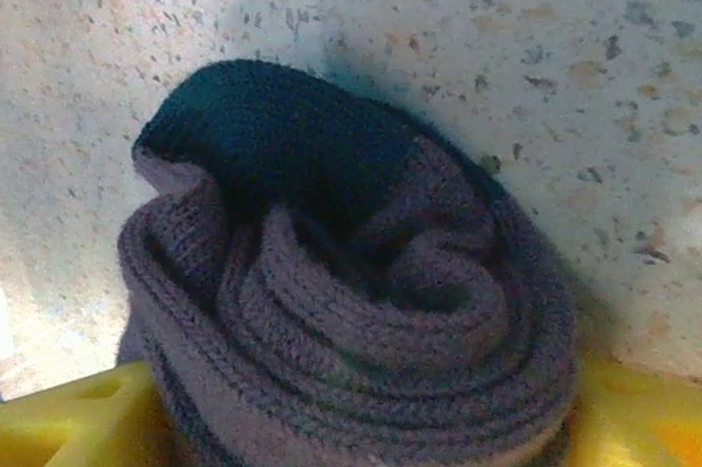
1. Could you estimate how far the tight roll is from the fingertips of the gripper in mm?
30 millimetres
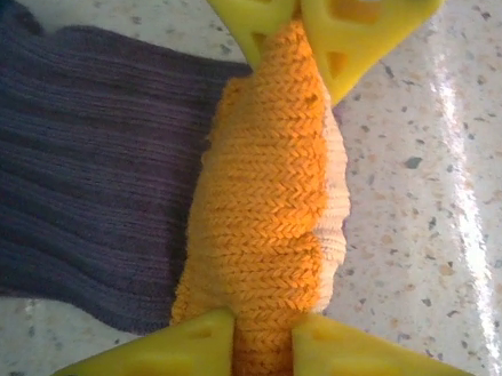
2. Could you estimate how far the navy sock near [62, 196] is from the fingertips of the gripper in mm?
67 millimetres
